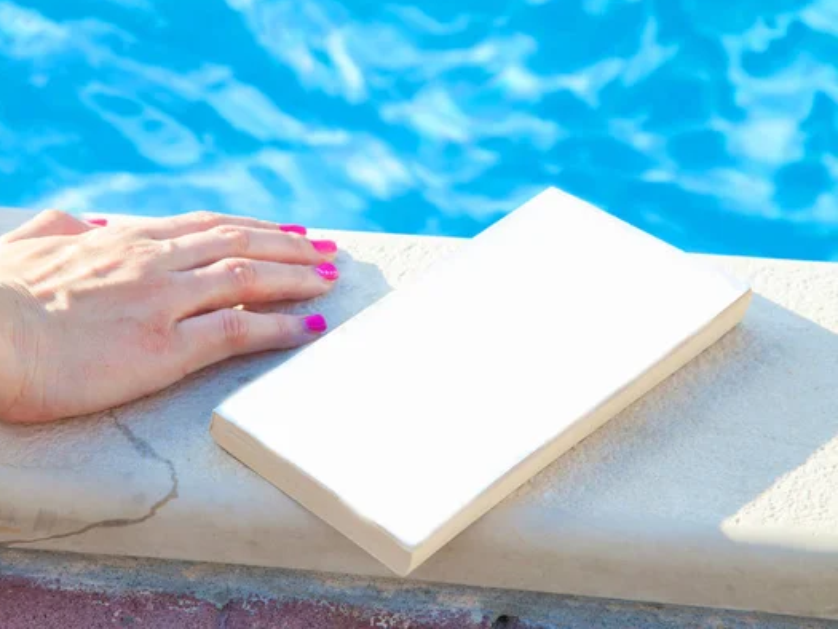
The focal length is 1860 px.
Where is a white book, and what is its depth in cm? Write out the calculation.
Pixel: (474, 375)
Edges: (273, 481), (699, 261)
Apparent size = sqrt((699 - 273)^2 + (481 - 261)^2) = 479 px
Actual size ≈ 18.5 cm
Distance = focal length * actual size / apparent size = 1860 * 18.5 / 479 = 71.8 cm
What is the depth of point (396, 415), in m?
0.700
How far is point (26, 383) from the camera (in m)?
0.694
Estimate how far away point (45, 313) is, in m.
0.706
